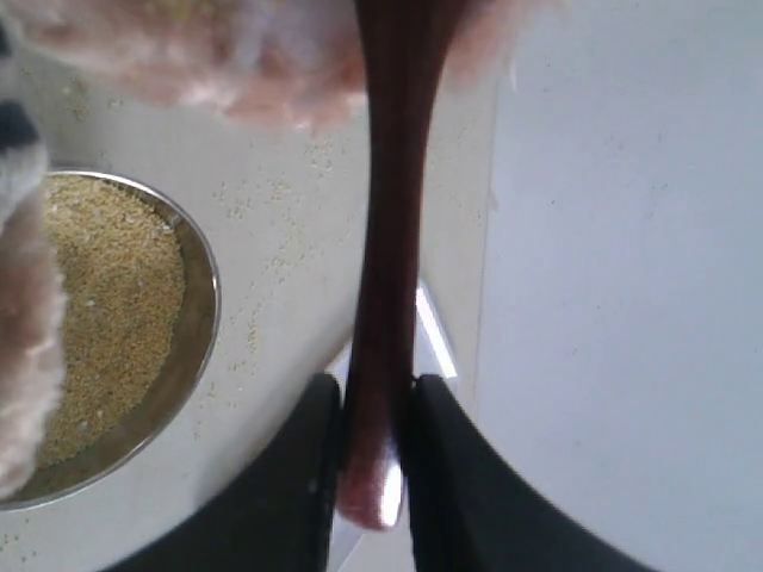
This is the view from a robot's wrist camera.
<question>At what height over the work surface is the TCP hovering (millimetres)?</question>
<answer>about 222 millimeters</answer>
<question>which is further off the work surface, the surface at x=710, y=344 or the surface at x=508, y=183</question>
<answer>the surface at x=710, y=344</answer>
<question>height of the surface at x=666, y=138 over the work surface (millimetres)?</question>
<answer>about 152 millimeters</answer>
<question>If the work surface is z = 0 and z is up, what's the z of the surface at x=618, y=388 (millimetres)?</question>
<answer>about 154 millimeters</answer>
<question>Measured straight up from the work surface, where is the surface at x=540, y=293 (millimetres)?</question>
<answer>about 66 millimeters</answer>
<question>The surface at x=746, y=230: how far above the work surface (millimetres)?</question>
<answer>about 220 millimeters</answer>
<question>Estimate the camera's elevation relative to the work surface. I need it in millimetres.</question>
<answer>about 286 millimeters</answer>
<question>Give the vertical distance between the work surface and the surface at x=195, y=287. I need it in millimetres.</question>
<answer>about 52 millimeters</answer>
